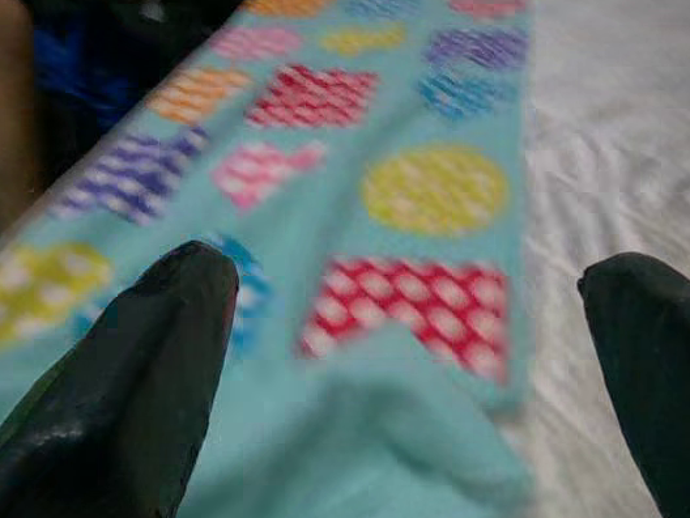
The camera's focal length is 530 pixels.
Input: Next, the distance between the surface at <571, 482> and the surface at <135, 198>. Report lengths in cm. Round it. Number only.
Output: 42
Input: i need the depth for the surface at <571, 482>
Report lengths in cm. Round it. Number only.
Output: 29
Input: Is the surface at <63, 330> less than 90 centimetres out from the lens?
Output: yes
